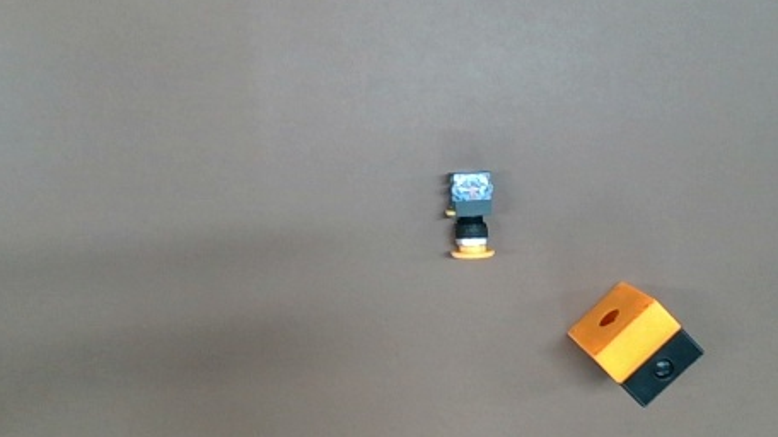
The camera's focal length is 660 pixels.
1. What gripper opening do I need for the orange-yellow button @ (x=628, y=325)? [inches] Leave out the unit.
2.7
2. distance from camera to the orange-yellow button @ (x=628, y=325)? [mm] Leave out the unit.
549
